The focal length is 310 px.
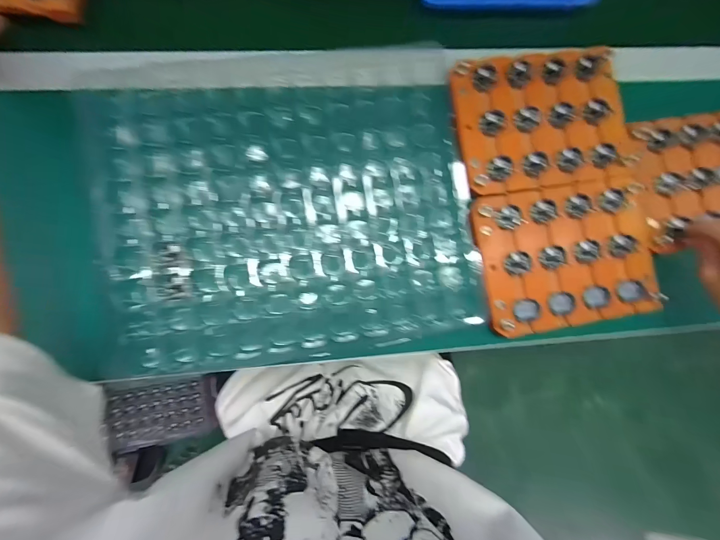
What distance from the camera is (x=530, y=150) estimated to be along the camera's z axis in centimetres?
33.2

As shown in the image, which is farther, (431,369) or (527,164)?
(431,369)

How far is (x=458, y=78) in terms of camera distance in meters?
0.33

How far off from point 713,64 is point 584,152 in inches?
19.86

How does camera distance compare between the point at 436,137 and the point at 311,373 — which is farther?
the point at 311,373

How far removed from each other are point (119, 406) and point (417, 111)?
0.92 metres

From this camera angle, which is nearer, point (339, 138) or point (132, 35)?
point (339, 138)

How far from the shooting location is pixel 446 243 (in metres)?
0.33

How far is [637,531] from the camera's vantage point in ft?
3.38

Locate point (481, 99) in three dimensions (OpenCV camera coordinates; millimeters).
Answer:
(131, -182, 330)

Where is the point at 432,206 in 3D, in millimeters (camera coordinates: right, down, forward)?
(78, -68, 330)

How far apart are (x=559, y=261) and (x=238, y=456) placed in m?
0.39

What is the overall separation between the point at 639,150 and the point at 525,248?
0.18m

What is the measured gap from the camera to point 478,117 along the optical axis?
33.1 cm

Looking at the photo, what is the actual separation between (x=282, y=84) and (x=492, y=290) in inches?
12.07

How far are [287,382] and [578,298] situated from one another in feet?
1.22

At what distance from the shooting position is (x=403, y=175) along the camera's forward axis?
0.33 metres

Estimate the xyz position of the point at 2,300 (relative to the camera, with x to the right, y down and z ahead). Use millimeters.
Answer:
(-282, 24, 243)

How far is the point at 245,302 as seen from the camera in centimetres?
30.7

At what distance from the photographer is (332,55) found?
12.27 inches

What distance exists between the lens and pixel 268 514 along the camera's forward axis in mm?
224
